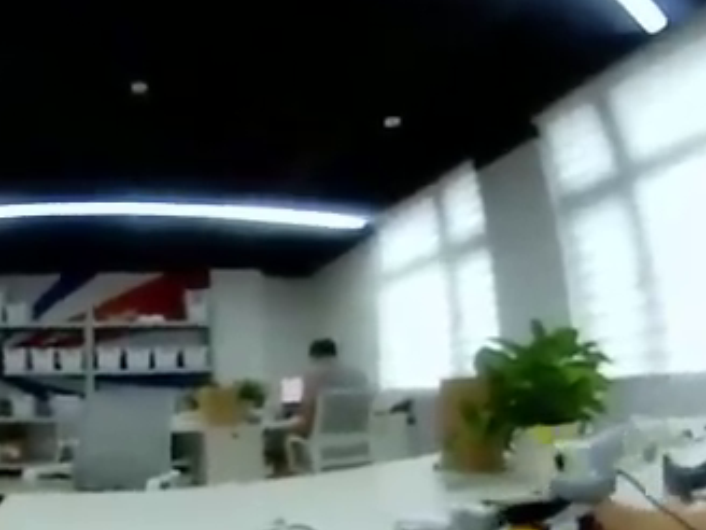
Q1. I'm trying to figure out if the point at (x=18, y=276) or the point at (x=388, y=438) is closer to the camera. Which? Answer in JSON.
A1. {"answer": "point at (x=388, y=438)"}

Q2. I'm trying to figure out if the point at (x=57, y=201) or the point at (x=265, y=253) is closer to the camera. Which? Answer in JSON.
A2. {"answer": "point at (x=57, y=201)"}

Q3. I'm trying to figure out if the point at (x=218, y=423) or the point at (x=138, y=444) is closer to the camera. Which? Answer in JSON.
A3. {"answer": "point at (x=138, y=444)"}

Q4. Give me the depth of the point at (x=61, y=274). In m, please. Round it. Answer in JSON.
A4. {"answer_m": 4.5}

